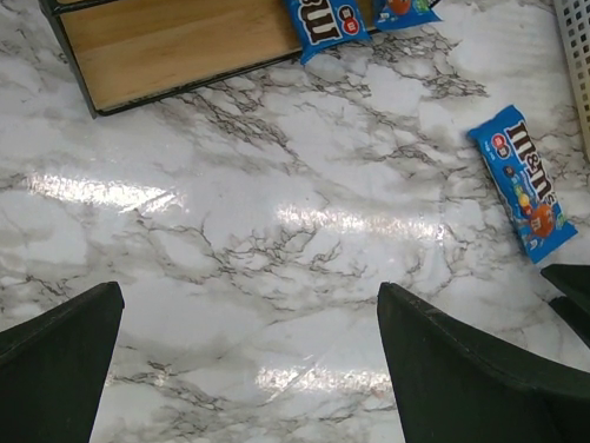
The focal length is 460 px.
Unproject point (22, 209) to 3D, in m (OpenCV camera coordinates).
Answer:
(-0.201, -0.009, 0.328)

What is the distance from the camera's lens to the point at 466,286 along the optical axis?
0.43m

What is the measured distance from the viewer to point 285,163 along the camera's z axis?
0.39 meters

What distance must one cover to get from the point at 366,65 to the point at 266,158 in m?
0.13

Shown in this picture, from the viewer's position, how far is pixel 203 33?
35.8cm

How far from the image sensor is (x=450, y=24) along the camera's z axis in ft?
1.45

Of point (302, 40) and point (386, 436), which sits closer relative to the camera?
point (302, 40)

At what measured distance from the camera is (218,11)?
36.2 cm

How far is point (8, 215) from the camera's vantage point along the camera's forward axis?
0.33 meters

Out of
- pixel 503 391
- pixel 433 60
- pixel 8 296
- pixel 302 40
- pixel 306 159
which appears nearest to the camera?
pixel 503 391

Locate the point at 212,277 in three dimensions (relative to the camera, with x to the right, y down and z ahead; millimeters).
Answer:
(-66, 45, 366)

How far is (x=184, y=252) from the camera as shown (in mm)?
360

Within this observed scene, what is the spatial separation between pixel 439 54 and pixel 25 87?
0.35 meters

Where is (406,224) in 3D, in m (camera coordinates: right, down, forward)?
(0.099, 0.003, 0.419)

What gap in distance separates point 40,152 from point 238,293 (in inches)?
7.29

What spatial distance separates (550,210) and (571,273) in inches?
2.59

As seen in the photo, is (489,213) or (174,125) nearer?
(174,125)

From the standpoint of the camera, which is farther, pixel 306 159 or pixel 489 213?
pixel 489 213

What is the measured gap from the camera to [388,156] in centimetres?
41.6

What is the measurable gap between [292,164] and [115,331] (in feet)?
0.87

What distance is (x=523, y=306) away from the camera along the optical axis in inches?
17.74

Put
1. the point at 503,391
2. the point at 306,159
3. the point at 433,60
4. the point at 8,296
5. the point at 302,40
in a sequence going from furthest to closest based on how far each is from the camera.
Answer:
the point at 433,60 > the point at 306,159 > the point at 302,40 > the point at 8,296 > the point at 503,391

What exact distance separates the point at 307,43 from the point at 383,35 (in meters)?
0.09
